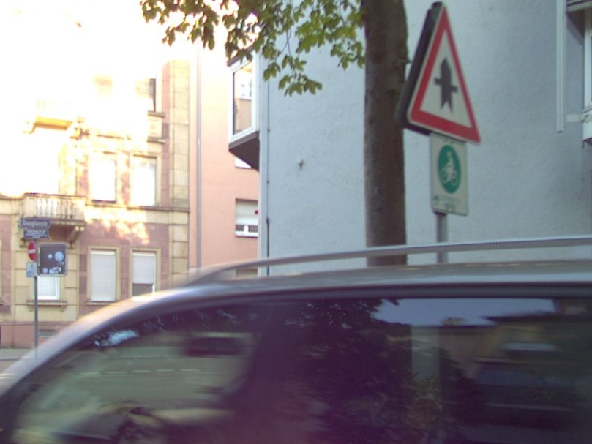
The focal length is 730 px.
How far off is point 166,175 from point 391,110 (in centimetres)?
2367

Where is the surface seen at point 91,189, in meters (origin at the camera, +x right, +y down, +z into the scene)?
(-7.45, -1.20, 26.00)

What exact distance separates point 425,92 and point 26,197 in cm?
2122

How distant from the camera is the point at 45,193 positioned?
24.9 metres

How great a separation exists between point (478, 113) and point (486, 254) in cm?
310

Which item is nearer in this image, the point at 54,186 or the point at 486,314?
the point at 486,314

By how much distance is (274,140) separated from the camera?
40.5 ft

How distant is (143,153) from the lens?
27.4 meters

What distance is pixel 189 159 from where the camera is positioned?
93.5 ft

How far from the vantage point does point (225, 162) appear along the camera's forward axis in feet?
96.6

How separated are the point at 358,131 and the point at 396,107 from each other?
6644 mm

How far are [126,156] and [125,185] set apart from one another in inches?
41.5

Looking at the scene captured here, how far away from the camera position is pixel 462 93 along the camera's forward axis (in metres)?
4.56

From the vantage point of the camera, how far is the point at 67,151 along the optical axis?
2527 centimetres

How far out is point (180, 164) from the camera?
92.3ft

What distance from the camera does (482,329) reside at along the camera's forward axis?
1.57m

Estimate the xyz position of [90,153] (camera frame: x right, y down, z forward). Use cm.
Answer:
(-747, -247, 2611)

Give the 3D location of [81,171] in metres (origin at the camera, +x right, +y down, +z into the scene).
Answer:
(-7.73, -1.84, 25.83)

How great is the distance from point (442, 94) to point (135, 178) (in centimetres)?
2396
